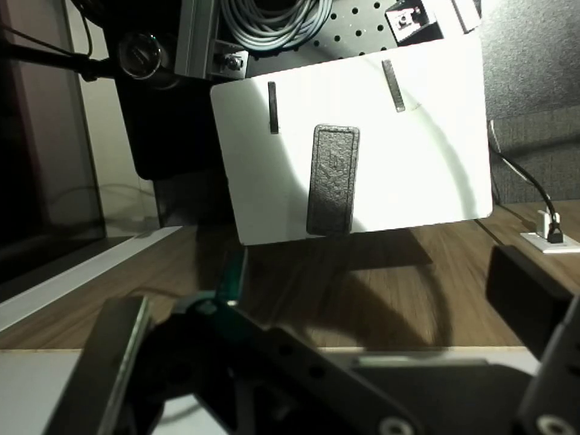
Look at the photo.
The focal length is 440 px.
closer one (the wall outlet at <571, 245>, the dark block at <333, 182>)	the dark block
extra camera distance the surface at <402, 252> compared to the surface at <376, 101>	501 millimeters
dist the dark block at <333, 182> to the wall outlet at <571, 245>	683 millimeters
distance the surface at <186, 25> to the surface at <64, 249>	1090 millimeters
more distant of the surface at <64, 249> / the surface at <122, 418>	the surface at <64, 249>
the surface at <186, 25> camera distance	538 millimeters
